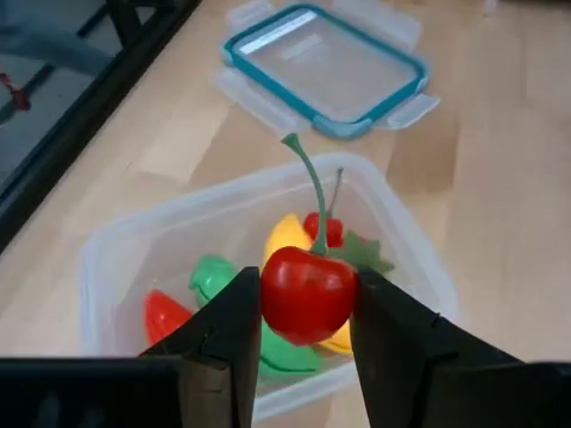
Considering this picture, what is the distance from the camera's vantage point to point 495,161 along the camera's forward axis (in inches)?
11.72

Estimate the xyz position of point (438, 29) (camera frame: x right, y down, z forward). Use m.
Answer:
(0.154, -0.187, 0.394)

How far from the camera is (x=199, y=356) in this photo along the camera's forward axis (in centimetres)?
5.9

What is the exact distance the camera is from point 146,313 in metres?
0.216

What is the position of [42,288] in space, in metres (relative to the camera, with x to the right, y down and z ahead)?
(-0.160, 0.049, 0.245)

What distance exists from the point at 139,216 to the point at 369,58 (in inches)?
10.09

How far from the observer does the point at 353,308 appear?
93 mm

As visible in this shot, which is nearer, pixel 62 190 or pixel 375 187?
pixel 375 187

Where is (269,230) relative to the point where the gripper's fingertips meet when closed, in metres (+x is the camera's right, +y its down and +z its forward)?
(-0.017, -0.010, 0.143)

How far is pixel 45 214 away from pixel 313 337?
261 millimetres

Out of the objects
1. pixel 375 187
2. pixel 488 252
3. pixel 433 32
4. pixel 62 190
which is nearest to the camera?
pixel 375 187

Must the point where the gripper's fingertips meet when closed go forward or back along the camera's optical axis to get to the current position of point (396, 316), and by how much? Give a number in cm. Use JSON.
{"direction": "back", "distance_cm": 3.6}

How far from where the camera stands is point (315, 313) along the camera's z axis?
0.093 metres

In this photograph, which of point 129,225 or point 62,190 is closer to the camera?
point 129,225

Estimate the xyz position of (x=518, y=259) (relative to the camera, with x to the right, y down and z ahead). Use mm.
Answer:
(150, 30, 252)

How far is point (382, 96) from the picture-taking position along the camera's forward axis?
1.085ft

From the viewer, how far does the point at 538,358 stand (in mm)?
218

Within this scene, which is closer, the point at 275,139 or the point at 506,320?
the point at 506,320

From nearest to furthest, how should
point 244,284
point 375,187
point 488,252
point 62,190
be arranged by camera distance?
point 244,284 < point 375,187 < point 488,252 < point 62,190

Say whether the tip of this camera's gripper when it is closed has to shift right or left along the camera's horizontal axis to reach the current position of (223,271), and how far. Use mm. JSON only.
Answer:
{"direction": "left", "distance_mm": 42}

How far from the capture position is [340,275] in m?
0.096

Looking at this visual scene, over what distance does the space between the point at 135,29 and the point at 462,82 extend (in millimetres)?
323

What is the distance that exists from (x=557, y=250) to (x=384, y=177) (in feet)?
0.395

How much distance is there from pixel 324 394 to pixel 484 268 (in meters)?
0.145

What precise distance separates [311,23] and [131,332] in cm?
33.3

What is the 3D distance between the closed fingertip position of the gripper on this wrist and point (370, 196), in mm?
126

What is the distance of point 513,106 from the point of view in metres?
0.330
